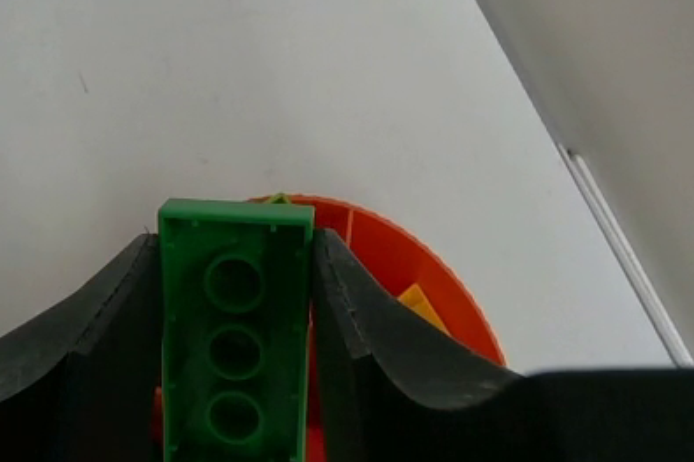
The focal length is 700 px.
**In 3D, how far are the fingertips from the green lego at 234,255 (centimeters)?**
1.0 centimetres

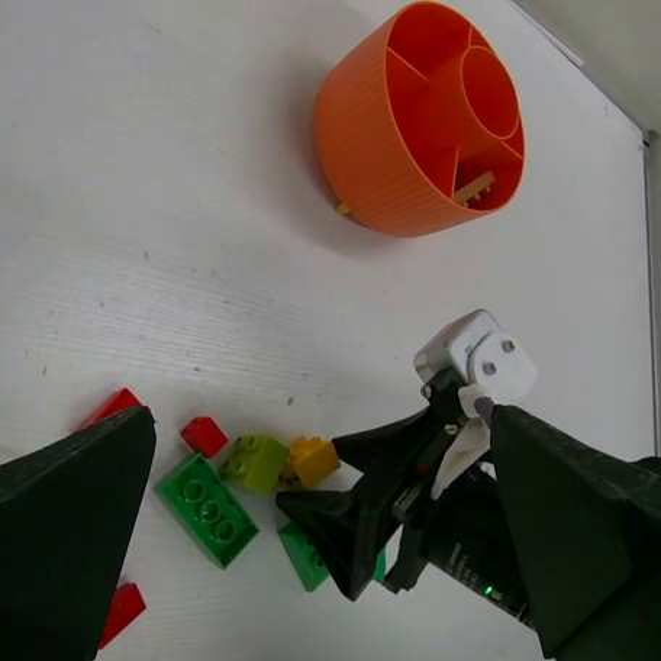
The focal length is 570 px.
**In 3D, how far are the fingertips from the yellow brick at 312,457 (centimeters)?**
21.1 centimetres

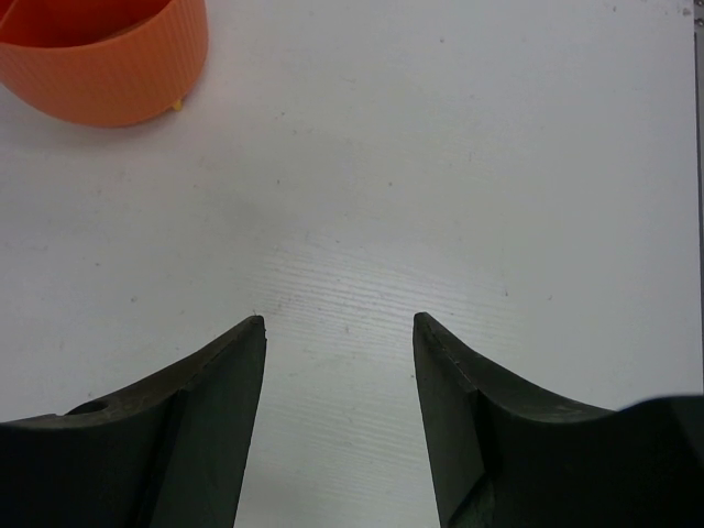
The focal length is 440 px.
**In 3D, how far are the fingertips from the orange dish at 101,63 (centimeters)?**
20.9 centimetres

